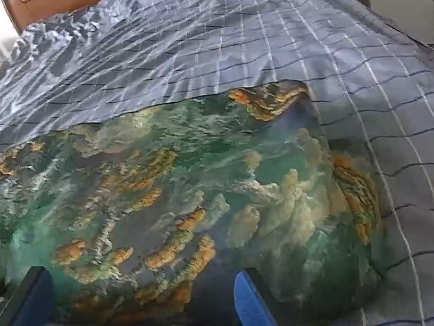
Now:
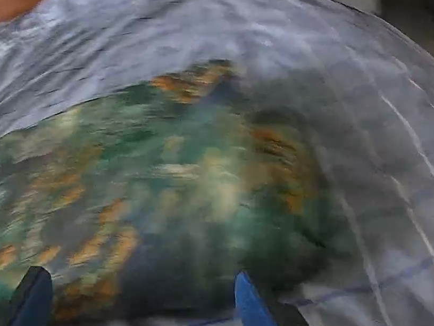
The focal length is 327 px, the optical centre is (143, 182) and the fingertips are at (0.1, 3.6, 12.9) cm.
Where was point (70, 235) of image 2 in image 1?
[146, 238]
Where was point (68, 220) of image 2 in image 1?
[144, 224]
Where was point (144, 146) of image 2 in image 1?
[222, 159]
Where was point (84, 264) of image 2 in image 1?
[157, 269]
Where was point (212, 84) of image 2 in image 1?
[287, 104]
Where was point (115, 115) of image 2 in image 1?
[189, 122]
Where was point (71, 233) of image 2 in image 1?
[146, 236]
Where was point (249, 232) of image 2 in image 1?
[323, 257]
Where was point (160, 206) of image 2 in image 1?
[239, 221]
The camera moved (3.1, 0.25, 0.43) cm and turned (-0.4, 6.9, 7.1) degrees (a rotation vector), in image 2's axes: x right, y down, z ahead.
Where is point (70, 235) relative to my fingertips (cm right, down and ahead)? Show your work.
In image 1: (146, 238)
Lens distortion: small
Without the rotation = (146, 238) rotated by (0.4, -6.9, -7.1) degrees = (113, 238)
Shift in x = 113 − 70 = 43 px
Pixels from centre = 113 − 143 = -30 px
Depth = (focal length × move right − pixels from centre × move ahead) ÷ shift = (327 × 3.1 − (-30) × 0.43) ÷ 43 = (1013.7 − (-12.9)) ÷ 43 = 1026.6 ÷ 43 = 23.9 cm
Right of the camera = (x − centre x) × depth ÷ focal length = (70 − 143) × 23.9 ÷ 327 = -5.3 cm
Down from the camera = (y − centre y) × depth ÷ focal length = (235 − 182) × 23.9 ÷ 327 = 3.9 cm
Offset = (right, down, depth) − fingertips = (-5.3, 3.9, 23.9) − (0.1, 3.6, 12.9) = (-5.4, 0.3, 11.0) cm
Between the fingers? no
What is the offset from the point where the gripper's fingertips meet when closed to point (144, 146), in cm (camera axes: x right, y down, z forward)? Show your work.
In image 1: (222, 159)
Lens distortion: small
Without the rotation = (222, 159) rotated by (0.4, -6.9, -7.1) degrees = (178, 150)
Shift in x = 178 − 144 = 34 px
Pixels from centre = 178 − 143 = 35 px
Depth = (focal length × move right − pixels from centre × move ahead) ÷ shift = (327 × 3.1 − 35 × 0.43) ÷ 34 = (1013.7 − 15.05) ÷ 34 = 998.65 ÷ 34 = 29.4 cm
Right of the camera = (x − centre x) × depth ÷ focal length = (144 − 143) × 29.4 ÷ 327 = 0.1 cm
Down from the camera = (y − centre y) × depth ÷ focal length = (146 − 182) × 29.4 ÷ 327 = -3.2 cm
Offset = (right, down, depth) − fingertips = (0.1, -3.2, 29.4) − (0.1, 3.6, 12.9) = (0.0, -6.8, 16.5) cm
Between the fingers? no
